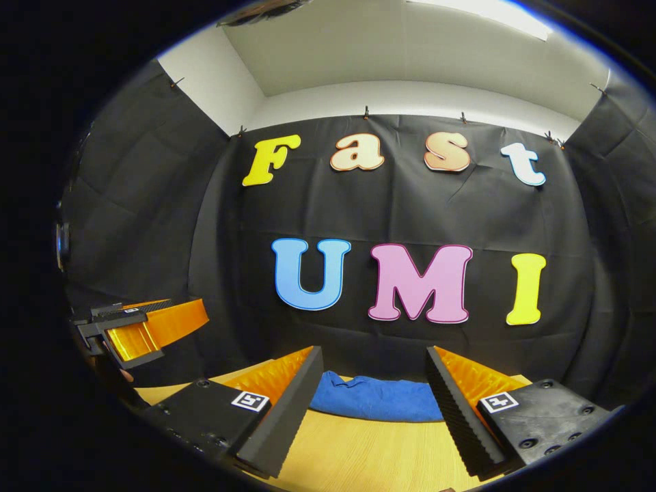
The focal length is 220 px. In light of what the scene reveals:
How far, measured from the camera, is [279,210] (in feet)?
2.997

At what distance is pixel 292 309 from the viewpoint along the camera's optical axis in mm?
834

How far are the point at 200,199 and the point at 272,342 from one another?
862 millimetres

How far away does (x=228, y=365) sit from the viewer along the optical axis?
0.838m

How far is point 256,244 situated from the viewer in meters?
0.922

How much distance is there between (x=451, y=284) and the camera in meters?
0.638

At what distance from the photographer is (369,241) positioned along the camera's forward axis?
0.775 m

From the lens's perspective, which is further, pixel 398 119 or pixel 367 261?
pixel 398 119

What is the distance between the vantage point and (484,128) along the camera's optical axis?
2.350ft

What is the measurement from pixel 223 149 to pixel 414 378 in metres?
1.631

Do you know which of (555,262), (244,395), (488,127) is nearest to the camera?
(244,395)

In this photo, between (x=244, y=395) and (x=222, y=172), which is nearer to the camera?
(x=244, y=395)

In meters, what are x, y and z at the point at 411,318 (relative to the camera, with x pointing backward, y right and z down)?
(-0.672, 0.276, 0.286)

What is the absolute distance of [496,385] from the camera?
63 millimetres

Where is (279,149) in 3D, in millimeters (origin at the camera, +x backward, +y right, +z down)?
(-1003, -267, -553)

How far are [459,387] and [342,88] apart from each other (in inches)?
67.26

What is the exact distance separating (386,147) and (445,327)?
85.0 cm

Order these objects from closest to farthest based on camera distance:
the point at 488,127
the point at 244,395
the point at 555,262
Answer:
the point at 244,395
the point at 555,262
the point at 488,127

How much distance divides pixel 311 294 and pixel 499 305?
0.694 m

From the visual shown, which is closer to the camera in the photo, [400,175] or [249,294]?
[400,175]

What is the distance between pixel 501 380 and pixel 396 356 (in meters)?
0.729

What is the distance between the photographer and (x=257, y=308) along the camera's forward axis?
0.890 m

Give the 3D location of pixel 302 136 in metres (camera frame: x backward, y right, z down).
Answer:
(-0.986, -0.157, -0.629)
